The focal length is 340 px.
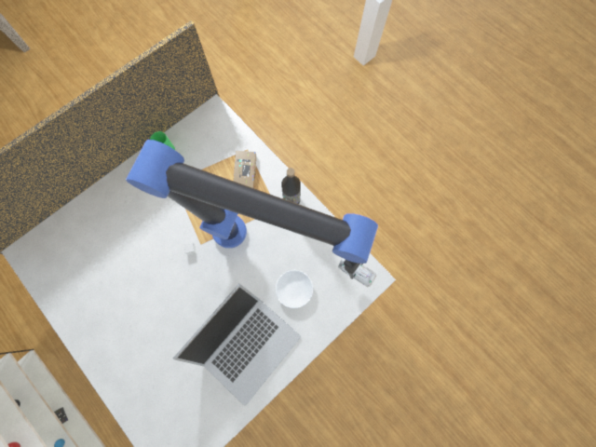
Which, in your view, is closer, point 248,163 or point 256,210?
point 256,210

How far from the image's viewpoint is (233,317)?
127.7cm

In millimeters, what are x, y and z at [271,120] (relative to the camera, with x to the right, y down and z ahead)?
(-178, -691, 2303)

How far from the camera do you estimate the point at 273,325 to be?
1.340 meters

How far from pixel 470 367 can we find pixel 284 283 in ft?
4.145

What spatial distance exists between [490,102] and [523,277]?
119.0 cm

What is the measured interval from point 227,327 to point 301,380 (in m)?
0.810

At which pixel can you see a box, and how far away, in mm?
(245, 168), 1483 mm

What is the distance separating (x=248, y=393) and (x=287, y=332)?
0.258 m

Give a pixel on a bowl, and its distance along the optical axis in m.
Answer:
(293,289), 1.386 m

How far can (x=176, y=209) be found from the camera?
147.6 centimetres

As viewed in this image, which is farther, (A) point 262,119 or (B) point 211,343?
(A) point 262,119

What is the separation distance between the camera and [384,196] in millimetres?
2163

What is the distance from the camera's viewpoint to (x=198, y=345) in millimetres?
1203

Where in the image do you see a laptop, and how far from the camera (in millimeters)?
[240, 344], 1321 millimeters

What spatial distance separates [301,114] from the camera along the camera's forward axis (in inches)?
91.21

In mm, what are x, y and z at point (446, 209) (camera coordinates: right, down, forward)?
(928, -84, 2143)

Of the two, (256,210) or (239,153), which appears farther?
(239,153)

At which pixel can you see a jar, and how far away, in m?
(360, 274), 1.237 m

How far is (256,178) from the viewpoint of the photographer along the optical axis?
59.64 inches

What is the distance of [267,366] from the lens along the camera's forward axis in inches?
51.25
